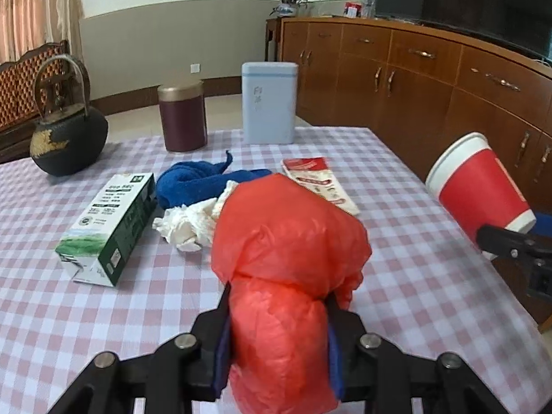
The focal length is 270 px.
Input: What does the light blue tin measure across, in meters?
Output: 0.079m
Input: What's the distance from my viewpoint to the maroon canister, in meters?
Output: 0.355m
Input: Find the real distance, not the image one, between the black iron kettle at x=67, y=138 and the maroon canister at x=183, y=116. (in meters)
Output: 0.178m
Input: What's the range from the camera to the crumpled red plastic bag, in meters?
Output: 0.096m
